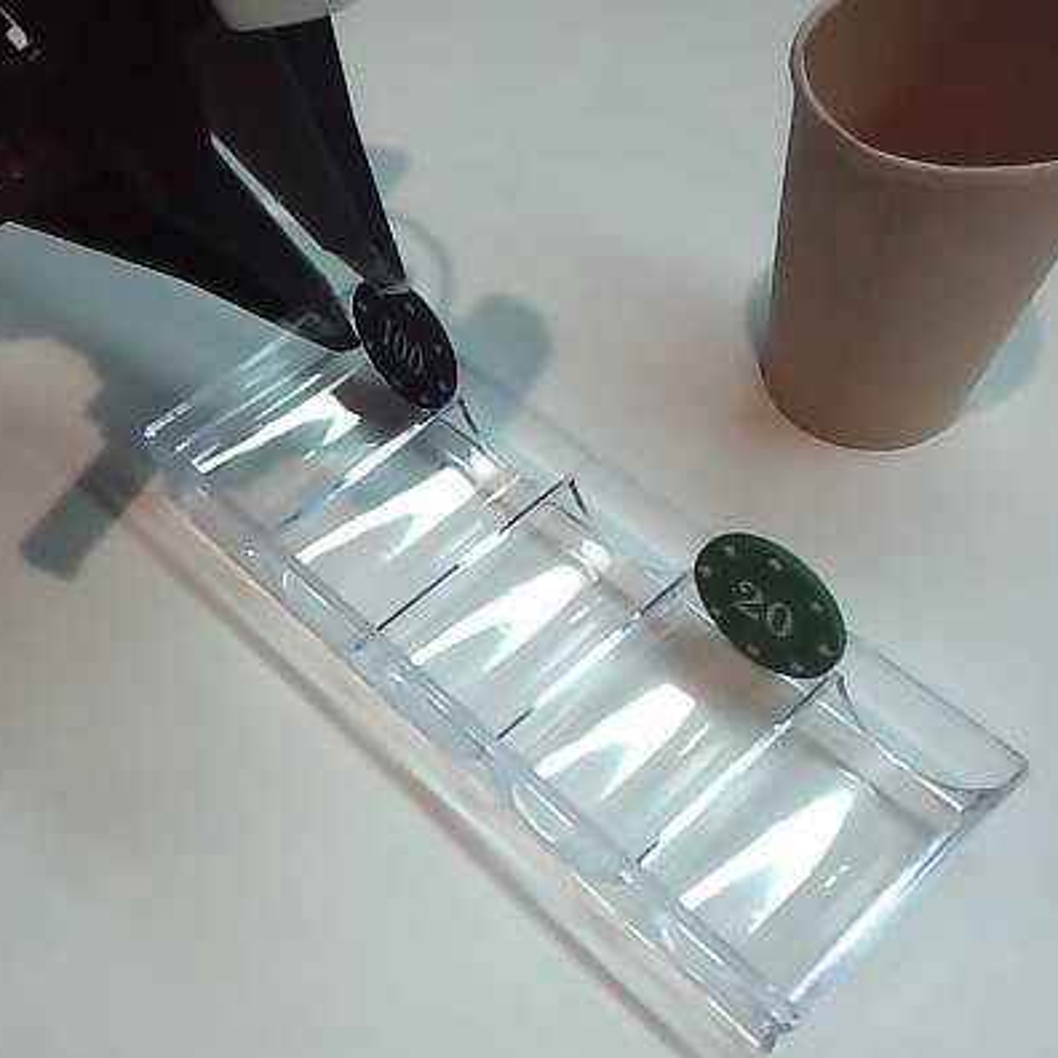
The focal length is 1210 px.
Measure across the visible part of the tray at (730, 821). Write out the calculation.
True size ≈ 22.5 cm
Opposite edges: (179, 403), (885, 919)
Apparent size = √((885 - 179)² + (919 - 403)²) = 874 px
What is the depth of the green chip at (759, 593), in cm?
26.4
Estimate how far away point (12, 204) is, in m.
0.26
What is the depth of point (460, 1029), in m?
0.25
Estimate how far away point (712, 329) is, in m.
0.35
